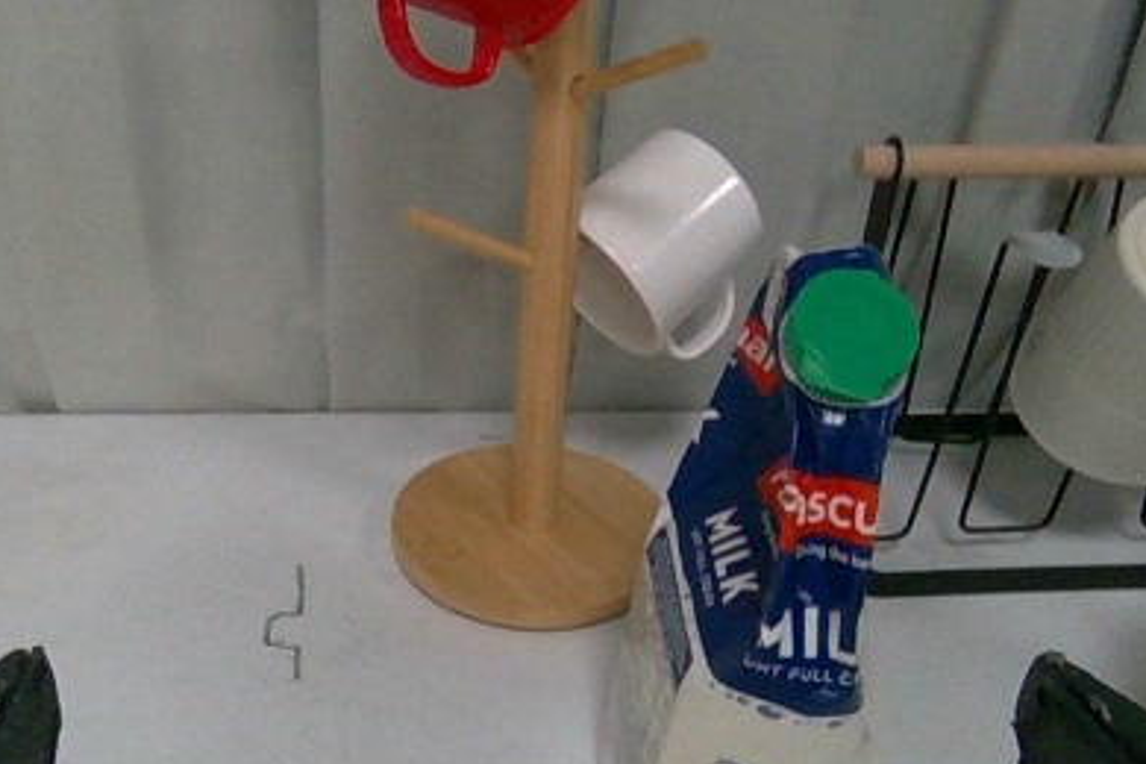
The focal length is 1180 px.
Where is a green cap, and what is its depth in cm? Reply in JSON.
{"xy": [850, 330], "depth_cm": 27.0}
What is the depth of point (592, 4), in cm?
40.4
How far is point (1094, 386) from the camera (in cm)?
44.6
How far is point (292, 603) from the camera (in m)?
0.495
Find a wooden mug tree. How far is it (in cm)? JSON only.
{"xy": [521, 536], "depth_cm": 51.2}
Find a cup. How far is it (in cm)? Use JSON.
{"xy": [674, 218], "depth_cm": 45.0}
